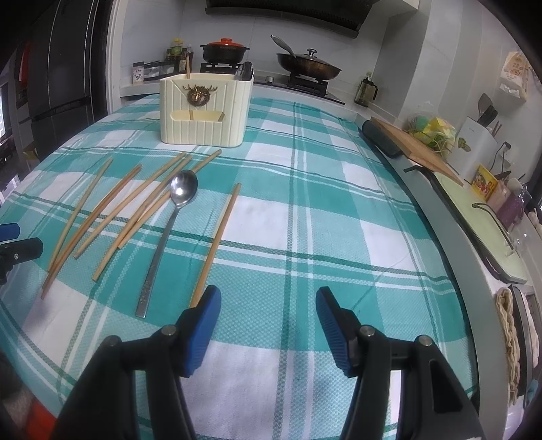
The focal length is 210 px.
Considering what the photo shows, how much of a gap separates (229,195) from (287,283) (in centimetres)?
13.2

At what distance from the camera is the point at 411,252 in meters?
0.24

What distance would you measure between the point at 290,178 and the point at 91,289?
0.29 metres

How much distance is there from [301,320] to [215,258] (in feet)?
0.31

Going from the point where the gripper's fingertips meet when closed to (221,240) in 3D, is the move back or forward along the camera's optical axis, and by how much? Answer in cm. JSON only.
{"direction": "forward", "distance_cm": 7.3}

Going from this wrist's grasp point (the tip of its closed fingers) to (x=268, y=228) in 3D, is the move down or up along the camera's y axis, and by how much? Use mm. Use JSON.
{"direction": "up", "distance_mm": 42}

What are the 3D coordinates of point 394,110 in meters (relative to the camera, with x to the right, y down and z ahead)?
(0.595, -0.578, 0.708)

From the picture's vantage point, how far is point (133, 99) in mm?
638

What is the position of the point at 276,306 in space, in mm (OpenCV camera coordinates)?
(8, 60, 166)

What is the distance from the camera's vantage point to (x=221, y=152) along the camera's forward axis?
1.074ft

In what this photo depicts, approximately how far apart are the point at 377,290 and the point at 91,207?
0.35m

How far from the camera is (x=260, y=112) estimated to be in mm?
537

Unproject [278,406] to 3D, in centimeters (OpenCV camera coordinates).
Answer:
(0.8, 11.9, 10.7)

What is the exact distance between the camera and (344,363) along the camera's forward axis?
63 mm

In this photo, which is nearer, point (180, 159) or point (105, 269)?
point (105, 269)

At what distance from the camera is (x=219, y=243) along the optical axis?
0.20 m

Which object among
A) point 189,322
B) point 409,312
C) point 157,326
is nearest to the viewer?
point 189,322

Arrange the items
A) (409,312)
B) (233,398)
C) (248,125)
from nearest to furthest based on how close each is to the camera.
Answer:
(233,398)
(409,312)
(248,125)

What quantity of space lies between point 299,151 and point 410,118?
708 mm

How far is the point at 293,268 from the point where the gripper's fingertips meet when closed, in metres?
0.07

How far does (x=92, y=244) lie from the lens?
0.16 m

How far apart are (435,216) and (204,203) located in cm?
36.2

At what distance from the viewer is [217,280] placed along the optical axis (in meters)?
0.17

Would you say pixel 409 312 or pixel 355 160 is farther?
pixel 355 160

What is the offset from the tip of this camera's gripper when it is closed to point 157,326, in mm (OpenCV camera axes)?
(-86, 35, 4)

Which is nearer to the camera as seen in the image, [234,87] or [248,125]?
[234,87]

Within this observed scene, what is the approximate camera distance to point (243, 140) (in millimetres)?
373
